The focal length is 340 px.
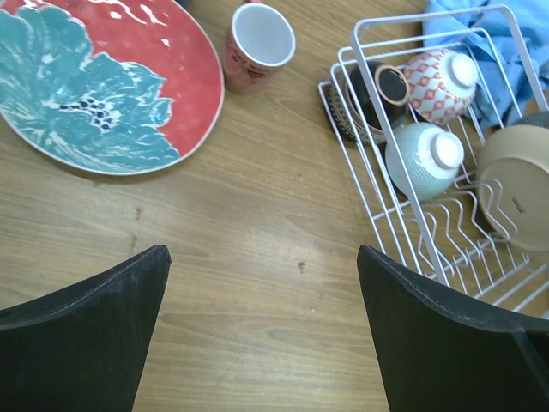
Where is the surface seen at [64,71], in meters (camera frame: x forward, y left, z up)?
(0.328, 0.209, 0.136)

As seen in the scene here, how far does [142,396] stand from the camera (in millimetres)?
323

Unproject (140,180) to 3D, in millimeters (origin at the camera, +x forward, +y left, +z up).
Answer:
(352, 143, 31)

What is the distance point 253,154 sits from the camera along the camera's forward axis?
16.04 inches

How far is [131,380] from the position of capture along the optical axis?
0.11m

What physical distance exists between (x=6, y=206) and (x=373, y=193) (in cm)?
41.8

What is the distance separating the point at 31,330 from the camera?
67 mm

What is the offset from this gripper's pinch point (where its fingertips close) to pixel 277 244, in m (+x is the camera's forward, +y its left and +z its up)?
(0.253, -0.007, -0.022)

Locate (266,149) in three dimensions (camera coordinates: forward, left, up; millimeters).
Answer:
(415, 13, 74)

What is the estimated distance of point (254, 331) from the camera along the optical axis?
14.79 inches

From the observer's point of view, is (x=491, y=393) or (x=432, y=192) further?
(x=432, y=192)

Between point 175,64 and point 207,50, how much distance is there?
0.129ft

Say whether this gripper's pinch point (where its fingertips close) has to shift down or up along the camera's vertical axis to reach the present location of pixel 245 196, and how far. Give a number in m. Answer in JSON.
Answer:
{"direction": "up", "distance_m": 0.034}

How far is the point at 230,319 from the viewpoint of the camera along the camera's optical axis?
367 mm

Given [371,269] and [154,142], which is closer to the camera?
[371,269]

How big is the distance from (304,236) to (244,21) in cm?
24.7

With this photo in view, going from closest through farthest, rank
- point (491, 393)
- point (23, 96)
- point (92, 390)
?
1. point (491, 393)
2. point (92, 390)
3. point (23, 96)

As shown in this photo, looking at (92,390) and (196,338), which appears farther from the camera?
(196,338)

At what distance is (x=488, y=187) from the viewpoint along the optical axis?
1.532 feet

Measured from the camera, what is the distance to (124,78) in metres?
0.35

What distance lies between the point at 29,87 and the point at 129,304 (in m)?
0.30

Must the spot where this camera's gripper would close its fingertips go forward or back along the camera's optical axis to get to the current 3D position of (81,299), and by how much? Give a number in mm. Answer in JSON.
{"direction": "back", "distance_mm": 62}

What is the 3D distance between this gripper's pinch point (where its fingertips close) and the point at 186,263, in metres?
0.23

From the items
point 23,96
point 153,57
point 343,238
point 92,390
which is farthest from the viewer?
point 343,238

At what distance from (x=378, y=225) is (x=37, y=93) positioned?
41.9 centimetres

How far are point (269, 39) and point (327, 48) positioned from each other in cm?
15.2

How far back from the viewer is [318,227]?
16.83 inches
